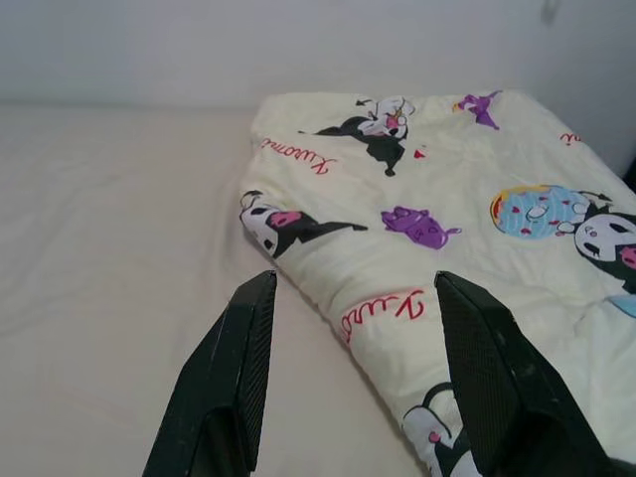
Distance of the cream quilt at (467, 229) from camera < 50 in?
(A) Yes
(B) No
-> A
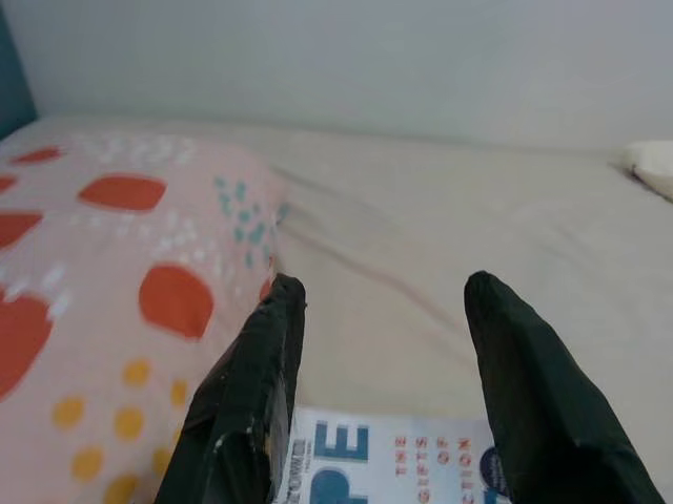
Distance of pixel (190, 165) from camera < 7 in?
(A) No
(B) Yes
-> A
